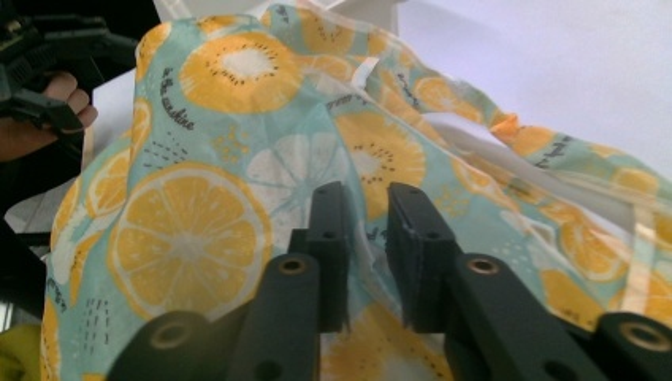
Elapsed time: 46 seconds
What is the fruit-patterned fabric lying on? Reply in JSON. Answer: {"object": "fruit-patterned fabric", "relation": "on", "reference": "white surface"}
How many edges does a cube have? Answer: Twelve edges
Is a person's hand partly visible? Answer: Yes, part of a hand is visible at the left edge.
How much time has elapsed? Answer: 46 seconds have elapsed.
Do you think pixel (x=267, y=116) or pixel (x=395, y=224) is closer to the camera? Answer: Pixel (x=395, y=224).
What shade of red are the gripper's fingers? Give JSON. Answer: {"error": "the gripper's fingers are not red", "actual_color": "black"}
